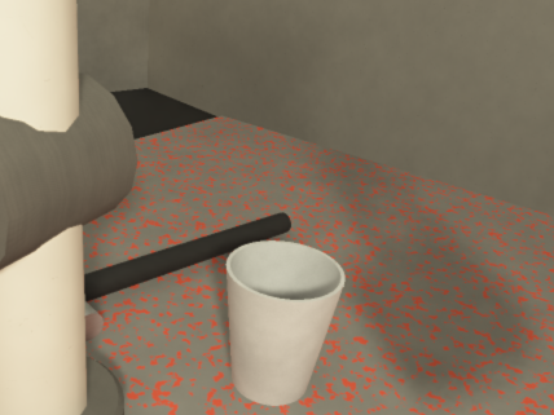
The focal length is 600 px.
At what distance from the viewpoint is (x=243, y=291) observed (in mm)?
405

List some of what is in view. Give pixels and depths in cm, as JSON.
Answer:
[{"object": "hammer", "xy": [174, 261], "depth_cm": 58.8}, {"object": "cup", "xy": [275, 325], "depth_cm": 40.6}]

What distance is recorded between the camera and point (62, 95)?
10.89 inches

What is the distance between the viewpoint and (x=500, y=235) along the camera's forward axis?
784 millimetres

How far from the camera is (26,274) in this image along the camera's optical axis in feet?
0.977

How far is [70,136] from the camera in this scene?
28.6 centimetres

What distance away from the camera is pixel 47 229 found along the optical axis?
28.1 centimetres

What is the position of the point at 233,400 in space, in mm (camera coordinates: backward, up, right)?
(-448, -147, -33)

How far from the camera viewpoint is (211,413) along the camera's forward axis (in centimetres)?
43.2

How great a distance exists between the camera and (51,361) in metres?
0.327

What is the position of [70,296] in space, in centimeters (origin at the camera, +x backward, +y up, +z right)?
(-32.3, -5.0, -11.5)
